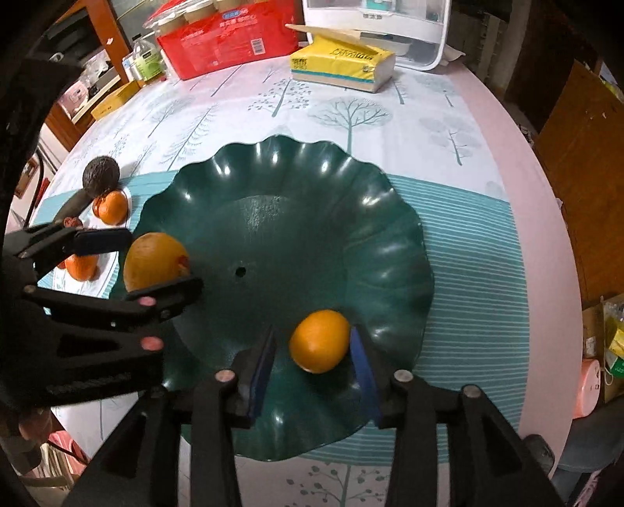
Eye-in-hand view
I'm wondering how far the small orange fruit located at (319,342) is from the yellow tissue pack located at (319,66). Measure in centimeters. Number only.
34
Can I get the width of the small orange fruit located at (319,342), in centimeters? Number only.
4
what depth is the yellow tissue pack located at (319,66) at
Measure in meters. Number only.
0.24
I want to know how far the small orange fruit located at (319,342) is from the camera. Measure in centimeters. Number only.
11
